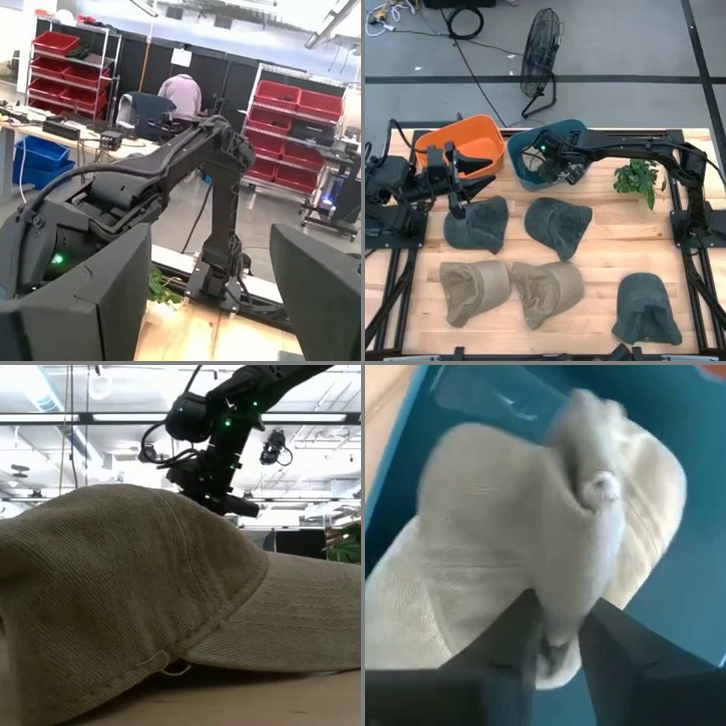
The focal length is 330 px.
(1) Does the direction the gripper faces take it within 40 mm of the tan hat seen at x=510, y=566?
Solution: Yes
